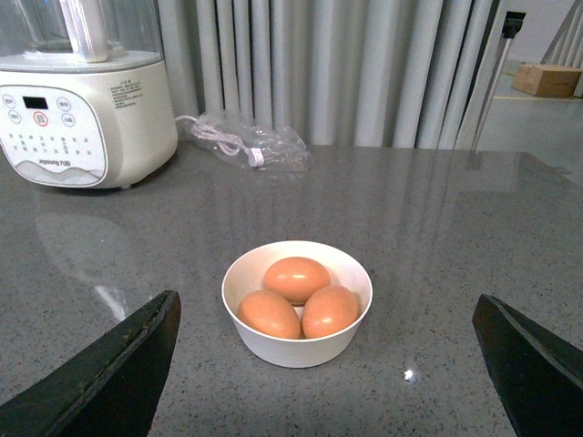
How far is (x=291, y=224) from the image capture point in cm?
46.5

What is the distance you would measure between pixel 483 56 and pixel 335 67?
264 millimetres

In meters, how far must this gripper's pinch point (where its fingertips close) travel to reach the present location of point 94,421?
0.058

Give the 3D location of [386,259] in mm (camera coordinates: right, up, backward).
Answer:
(104, -40, -400)

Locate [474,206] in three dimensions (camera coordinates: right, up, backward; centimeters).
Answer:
(26.0, 2.4, -51.5)

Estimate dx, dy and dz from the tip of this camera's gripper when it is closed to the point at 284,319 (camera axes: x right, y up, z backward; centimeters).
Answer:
(-1.3, -4.8, -16.7)

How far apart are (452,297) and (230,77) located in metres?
0.548

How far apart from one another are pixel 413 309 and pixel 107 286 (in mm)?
296

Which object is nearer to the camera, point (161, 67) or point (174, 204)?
point (174, 204)

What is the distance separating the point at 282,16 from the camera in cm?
60.8

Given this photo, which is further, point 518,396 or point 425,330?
point 425,330

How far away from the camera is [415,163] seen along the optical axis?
663 mm

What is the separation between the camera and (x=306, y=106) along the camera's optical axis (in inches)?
28.78

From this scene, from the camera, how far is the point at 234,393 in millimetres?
257

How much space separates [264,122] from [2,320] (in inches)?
21.03

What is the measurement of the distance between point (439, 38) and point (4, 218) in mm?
730

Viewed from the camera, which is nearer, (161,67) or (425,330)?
(425,330)

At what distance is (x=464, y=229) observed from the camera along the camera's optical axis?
456 millimetres

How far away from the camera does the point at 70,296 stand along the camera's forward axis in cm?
34.4

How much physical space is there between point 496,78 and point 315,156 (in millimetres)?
648

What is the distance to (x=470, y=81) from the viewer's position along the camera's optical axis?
26.31 inches

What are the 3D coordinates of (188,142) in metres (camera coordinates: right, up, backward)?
(-0.217, 0.169, -0.755)

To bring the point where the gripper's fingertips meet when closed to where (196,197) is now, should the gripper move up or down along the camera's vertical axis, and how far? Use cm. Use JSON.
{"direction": "up", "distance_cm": 6.1}

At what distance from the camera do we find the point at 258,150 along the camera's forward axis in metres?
0.621

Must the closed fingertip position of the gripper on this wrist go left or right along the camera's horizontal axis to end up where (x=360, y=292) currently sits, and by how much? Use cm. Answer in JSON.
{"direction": "right", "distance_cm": 4.8}

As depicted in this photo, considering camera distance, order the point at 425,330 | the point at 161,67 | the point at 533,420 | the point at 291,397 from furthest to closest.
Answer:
1. the point at 161,67
2. the point at 425,330
3. the point at 291,397
4. the point at 533,420

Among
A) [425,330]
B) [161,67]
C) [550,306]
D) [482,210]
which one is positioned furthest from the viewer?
[161,67]
